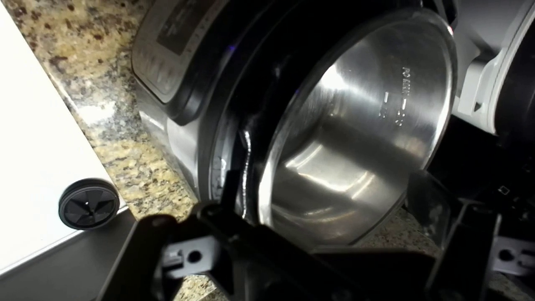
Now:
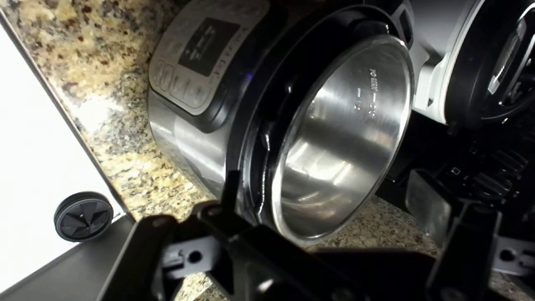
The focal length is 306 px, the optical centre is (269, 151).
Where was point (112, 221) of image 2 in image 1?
[118, 212]
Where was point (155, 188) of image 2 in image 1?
[154, 181]
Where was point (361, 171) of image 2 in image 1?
[384, 184]
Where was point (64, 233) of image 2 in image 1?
[68, 220]
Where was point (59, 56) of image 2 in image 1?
[46, 25]
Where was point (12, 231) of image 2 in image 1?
[15, 213]
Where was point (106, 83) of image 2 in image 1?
[99, 61]
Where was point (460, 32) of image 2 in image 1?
[522, 24]
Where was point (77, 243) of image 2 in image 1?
[81, 231]
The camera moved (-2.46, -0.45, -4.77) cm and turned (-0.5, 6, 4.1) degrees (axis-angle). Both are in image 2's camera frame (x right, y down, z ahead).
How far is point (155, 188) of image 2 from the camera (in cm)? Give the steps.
Match in image 1: (154, 181)
Lens distortion: small
Without the rotation = (154, 181) rotated by (0.5, -6, -4.1) degrees = (118, 189)
Parallax in x = 118 - 155 = -37 px
Pixels from centre = 118 - 269 = -151 px
Depth = (focal length * move right - pixels from centre * move ahead) / parallax = (306 * (-2.46) - (-151) * (-4.77)) / (-37) = (-752.76 - 720.27) / (-37) = -1473.03 / (-37) = 39.8 cm
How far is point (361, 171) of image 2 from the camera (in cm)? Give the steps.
Match in image 1: (384, 184)
Lens distortion: small
Without the rotation = (384, 184) rotated by (0.5, -6, -4.1) degrees = (351, 173)
Parallax in x = 351 - 361 = -10 px
Pixels from centre = 351 - 269 = 82 px
Depth = (focal length * move right - pixels from centre * move ahead) / parallax = (306 * (-2.46) - 82 * (-4.77)) / (-10) = (-752.76 - (-391.14)) / (-10) = -361.62 / (-10) = 36.2 cm
